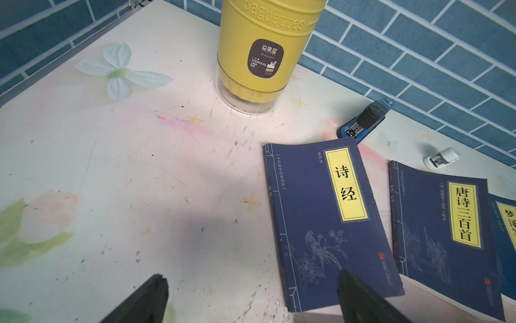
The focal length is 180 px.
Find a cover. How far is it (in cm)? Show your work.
Location: (330, 233)
Edges: (274, 229), (377, 212)
Size in the image = √((377 − 274)² + (229 − 212)²) = 104 px
Physical size ≈ 12.9 cm
Depth = focal length × physical size / size in the image = 180 × 12.9 / 104 = 22.3 cm
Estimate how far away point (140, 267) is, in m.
0.16
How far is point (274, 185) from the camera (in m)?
0.23
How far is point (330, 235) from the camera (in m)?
0.21
